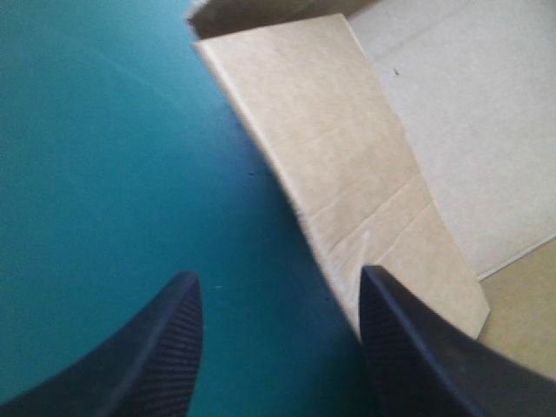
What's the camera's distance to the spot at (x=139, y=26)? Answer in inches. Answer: 10.4
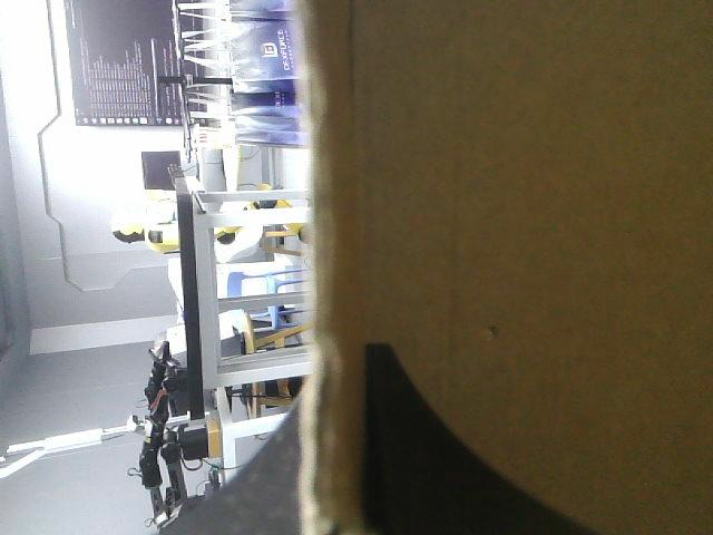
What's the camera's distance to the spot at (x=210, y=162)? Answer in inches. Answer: 149.7
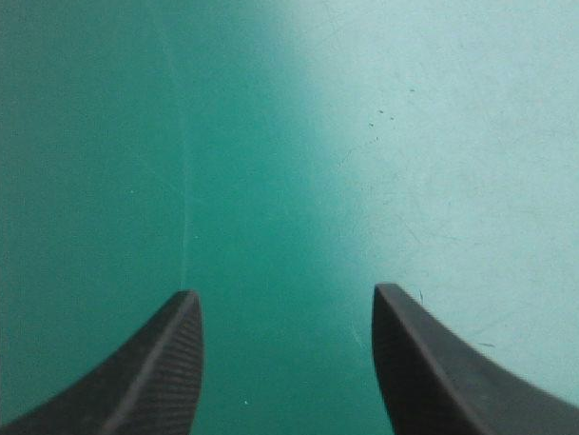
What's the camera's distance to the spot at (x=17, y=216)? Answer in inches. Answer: 17.0
